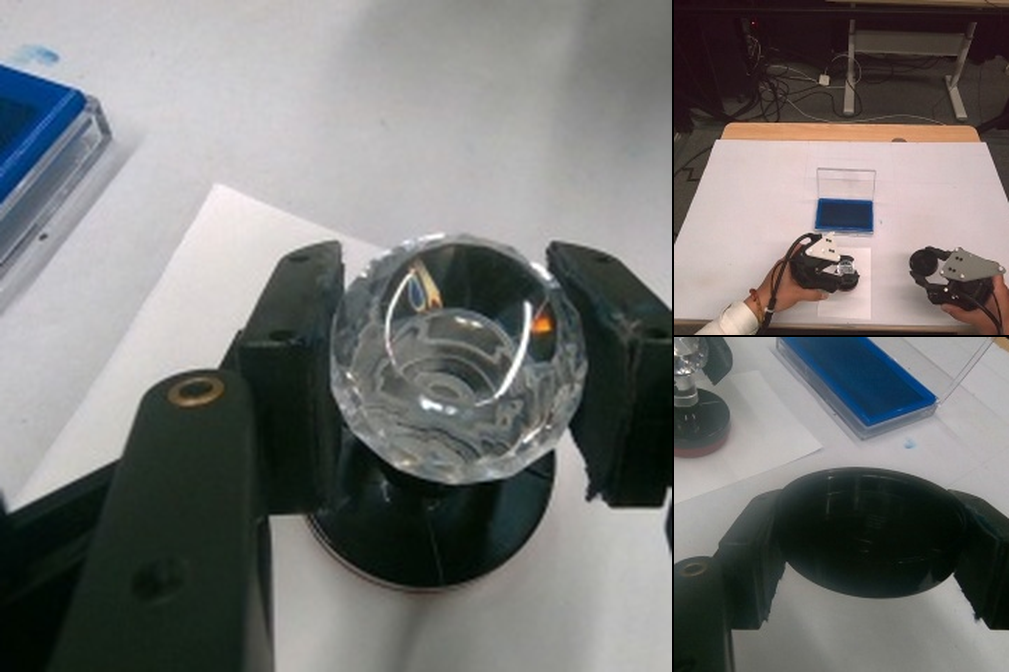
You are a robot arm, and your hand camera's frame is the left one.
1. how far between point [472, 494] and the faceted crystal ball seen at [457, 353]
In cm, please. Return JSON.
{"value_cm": 3.3}
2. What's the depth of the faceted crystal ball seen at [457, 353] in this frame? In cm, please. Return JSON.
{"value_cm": 8.7}
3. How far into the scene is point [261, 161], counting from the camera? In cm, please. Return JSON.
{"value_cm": 17.4}
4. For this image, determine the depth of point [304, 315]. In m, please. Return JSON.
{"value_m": 0.086}
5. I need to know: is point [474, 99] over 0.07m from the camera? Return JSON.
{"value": true}
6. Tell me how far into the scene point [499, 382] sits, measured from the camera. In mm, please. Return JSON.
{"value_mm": 85}
